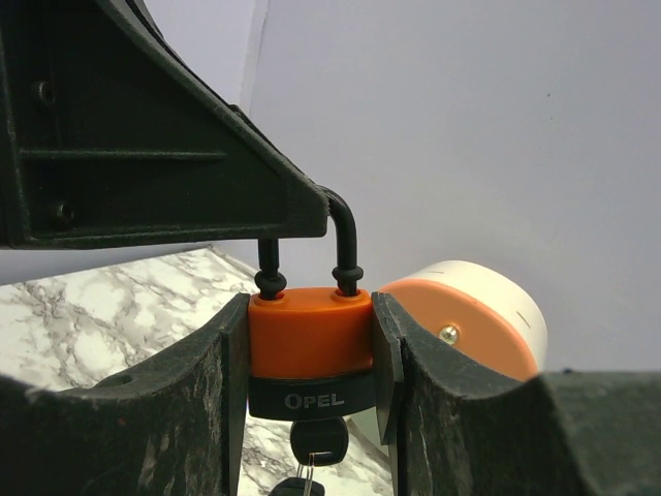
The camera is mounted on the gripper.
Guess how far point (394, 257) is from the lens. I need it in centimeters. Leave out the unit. 71.8
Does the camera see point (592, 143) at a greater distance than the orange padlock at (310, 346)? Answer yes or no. yes
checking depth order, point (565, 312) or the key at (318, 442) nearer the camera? key at (318, 442)
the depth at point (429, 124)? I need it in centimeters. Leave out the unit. 65.0
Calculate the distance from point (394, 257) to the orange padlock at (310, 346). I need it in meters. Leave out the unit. 0.599
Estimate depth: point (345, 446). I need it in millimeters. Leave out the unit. 149
